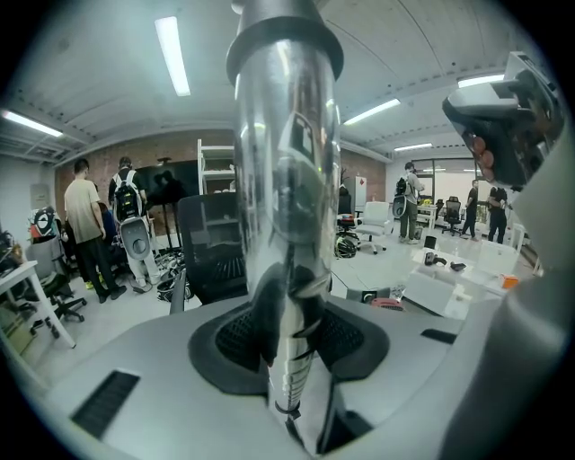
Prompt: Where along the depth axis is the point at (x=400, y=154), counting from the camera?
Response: about 14.9 feet

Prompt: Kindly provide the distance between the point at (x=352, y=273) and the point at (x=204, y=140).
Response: about 12.3 feet

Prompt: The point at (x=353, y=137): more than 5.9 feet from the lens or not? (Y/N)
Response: Y

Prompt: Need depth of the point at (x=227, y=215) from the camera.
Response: about 2.3 feet

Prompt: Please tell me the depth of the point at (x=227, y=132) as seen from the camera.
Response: about 8.4 feet

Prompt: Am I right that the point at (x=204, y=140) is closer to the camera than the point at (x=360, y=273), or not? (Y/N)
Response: N

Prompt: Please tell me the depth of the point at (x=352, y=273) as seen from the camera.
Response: about 5.7 feet

